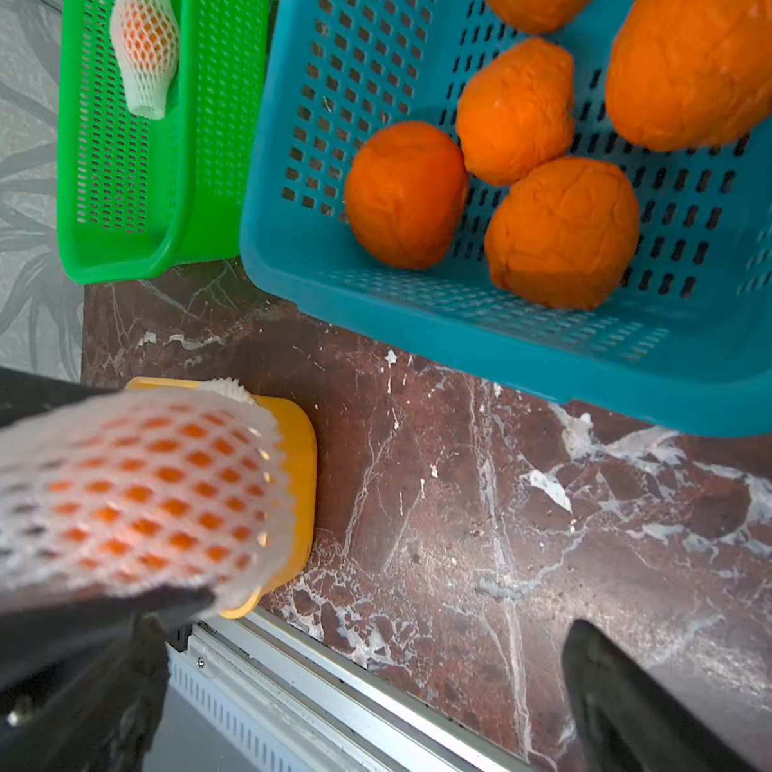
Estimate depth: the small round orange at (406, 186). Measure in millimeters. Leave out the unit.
227
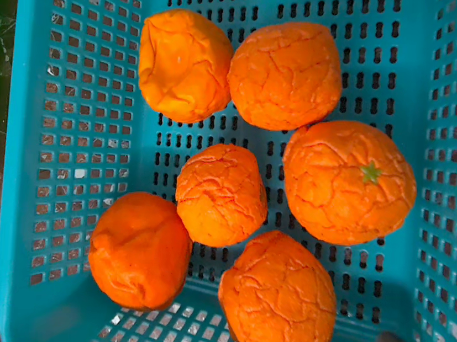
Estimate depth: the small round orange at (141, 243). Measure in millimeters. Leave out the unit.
232
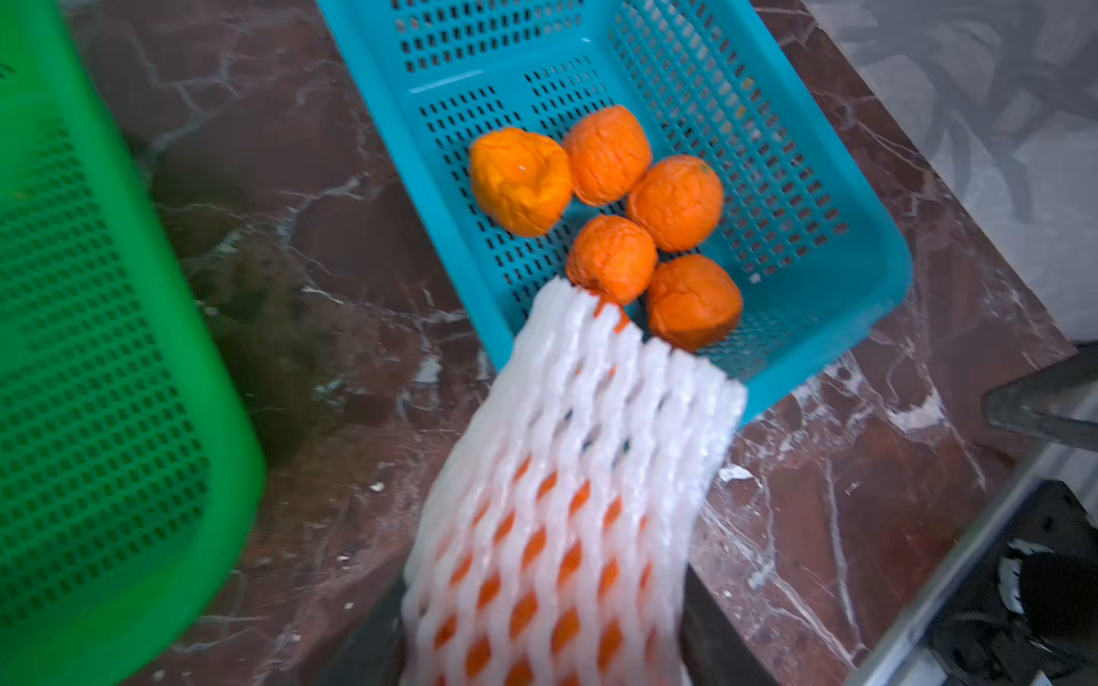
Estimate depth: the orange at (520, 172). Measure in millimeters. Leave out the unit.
265
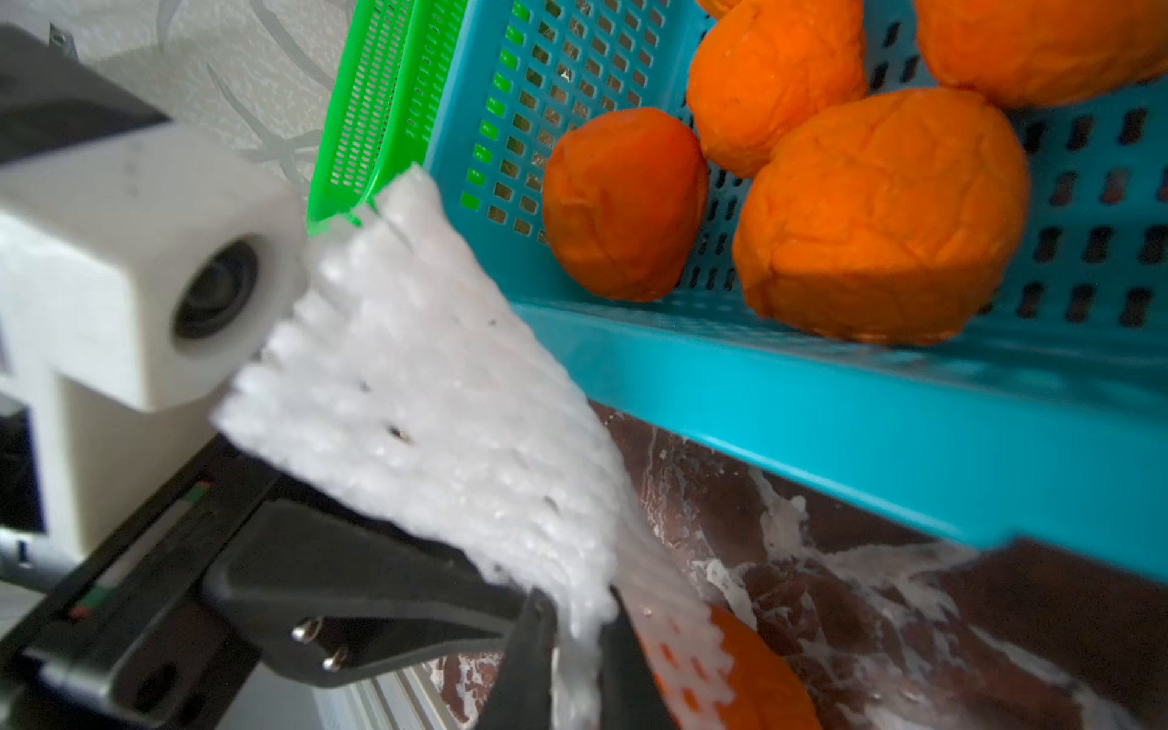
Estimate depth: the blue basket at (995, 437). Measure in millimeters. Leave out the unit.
45
